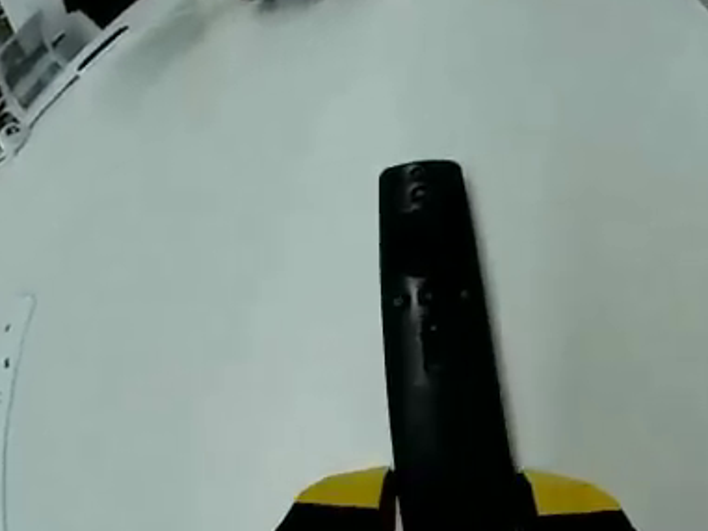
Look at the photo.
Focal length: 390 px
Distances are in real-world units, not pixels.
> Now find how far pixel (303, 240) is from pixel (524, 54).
7.5 in.
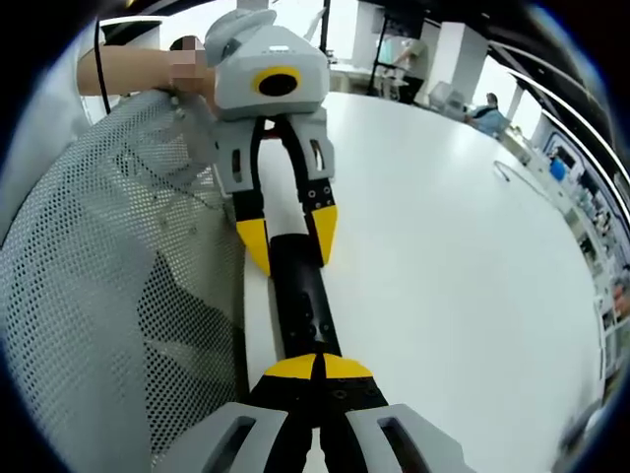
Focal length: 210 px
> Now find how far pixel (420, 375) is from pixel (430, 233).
6.1 in.
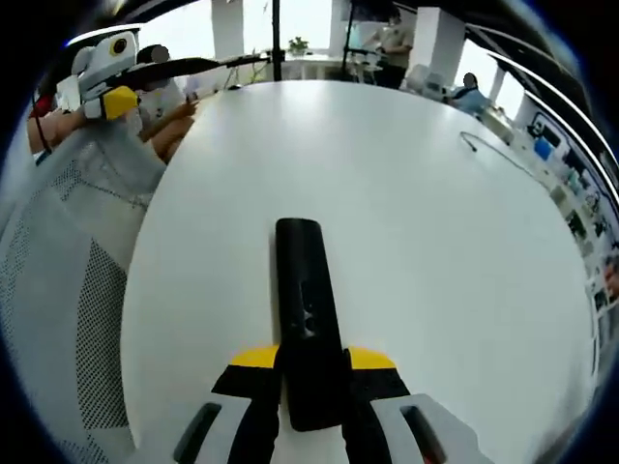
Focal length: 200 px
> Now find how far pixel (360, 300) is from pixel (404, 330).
1.6 in.
